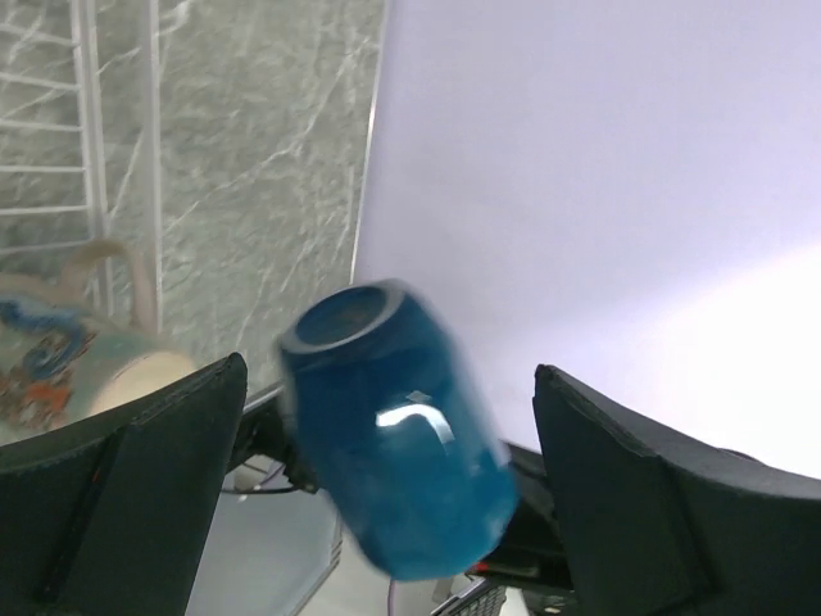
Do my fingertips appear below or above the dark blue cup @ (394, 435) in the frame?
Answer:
above
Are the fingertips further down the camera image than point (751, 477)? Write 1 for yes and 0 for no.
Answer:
0
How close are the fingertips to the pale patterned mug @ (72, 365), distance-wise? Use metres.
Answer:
0.193 metres
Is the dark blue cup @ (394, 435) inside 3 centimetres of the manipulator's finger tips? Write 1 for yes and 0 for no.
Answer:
0
